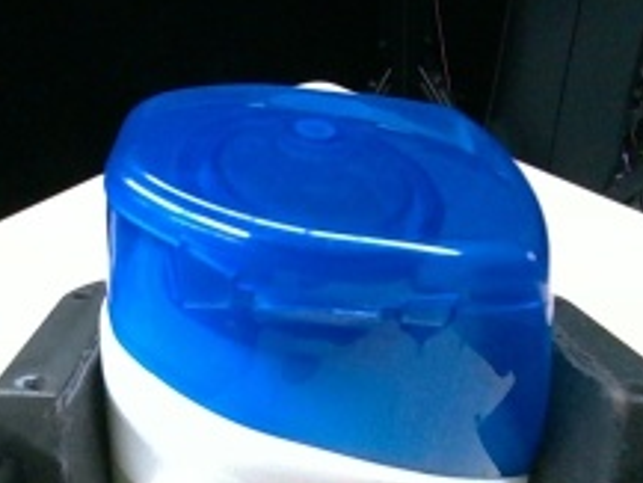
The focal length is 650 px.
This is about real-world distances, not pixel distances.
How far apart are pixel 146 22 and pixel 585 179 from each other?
884 millimetres

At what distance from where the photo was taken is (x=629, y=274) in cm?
37.1

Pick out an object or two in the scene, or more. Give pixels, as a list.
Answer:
- glossy blue flip cap (330, 238)

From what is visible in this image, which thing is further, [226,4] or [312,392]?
[226,4]

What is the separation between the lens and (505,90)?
51.88 inches

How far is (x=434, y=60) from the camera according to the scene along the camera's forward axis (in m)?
1.35

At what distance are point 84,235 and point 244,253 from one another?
15.60 inches

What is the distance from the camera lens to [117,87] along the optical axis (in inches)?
34.40

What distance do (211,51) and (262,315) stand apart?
0.96 m

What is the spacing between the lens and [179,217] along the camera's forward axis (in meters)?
0.06

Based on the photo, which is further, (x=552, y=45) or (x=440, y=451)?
(x=552, y=45)

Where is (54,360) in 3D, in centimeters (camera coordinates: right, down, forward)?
(-3.1, 1.4, 7.2)

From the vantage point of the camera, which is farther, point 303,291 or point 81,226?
point 81,226

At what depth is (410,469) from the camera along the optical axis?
0.233 ft

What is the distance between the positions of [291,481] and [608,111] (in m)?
1.29

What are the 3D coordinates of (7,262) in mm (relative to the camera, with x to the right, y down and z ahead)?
(-210, 13, 409)

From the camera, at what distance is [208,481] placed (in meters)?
0.07

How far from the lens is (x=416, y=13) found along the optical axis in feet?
4.01
